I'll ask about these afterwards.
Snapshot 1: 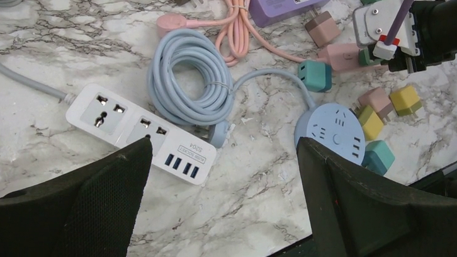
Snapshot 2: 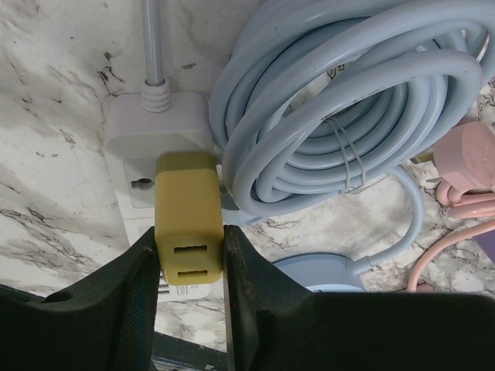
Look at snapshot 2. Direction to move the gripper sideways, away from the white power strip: right.
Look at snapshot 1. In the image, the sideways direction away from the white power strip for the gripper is right.
